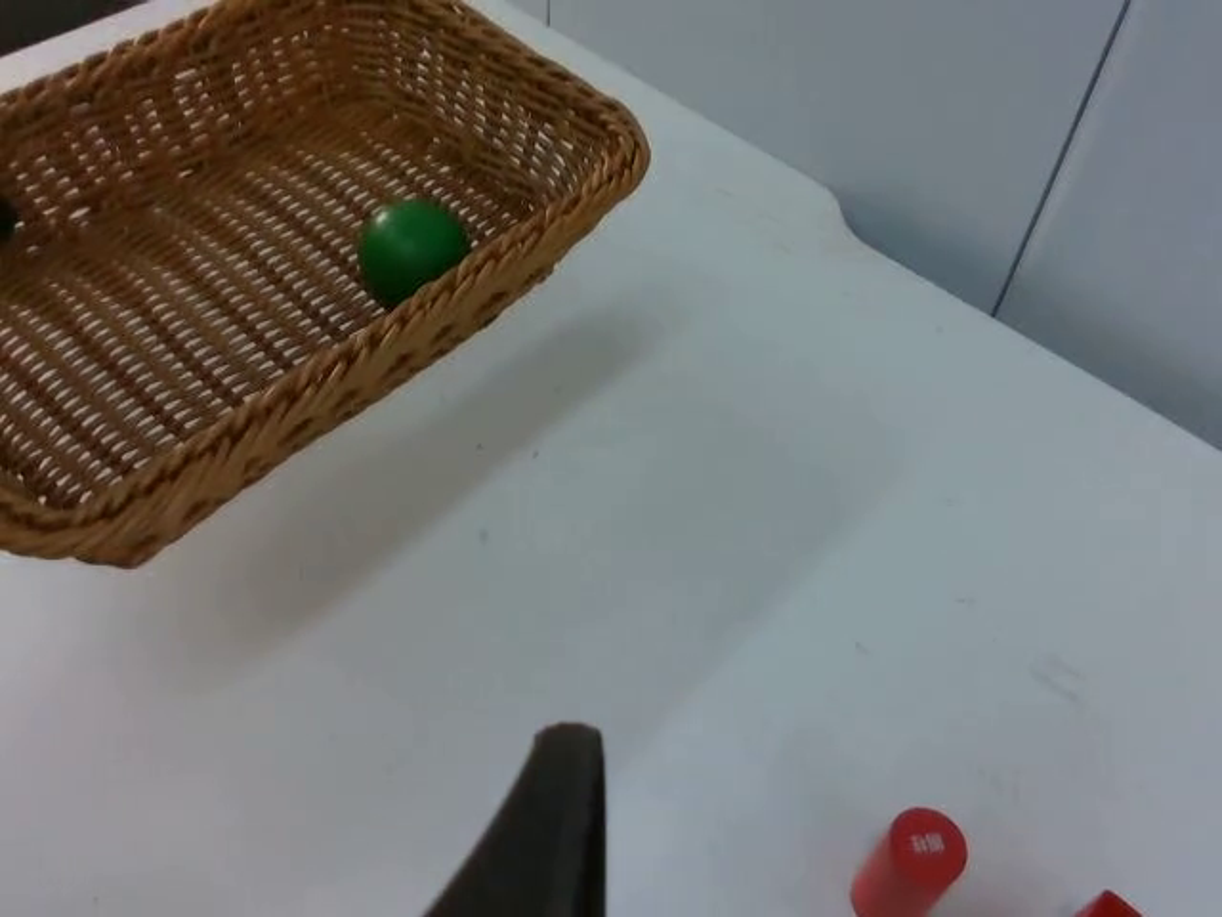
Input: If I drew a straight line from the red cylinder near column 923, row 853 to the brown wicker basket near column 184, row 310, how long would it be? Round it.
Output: Just about 40 centimetres.
